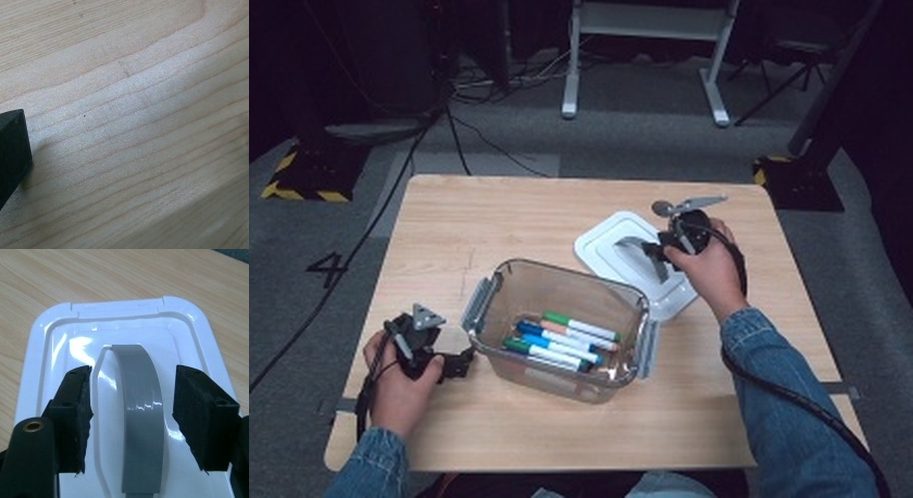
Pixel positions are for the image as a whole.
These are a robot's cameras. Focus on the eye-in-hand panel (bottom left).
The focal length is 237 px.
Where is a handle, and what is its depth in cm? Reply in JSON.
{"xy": [129, 359], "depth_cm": 16.5}
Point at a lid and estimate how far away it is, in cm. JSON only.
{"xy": [47, 340], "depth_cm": 21.6}
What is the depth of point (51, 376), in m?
0.20
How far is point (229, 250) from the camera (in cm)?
130.3
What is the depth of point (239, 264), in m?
0.28
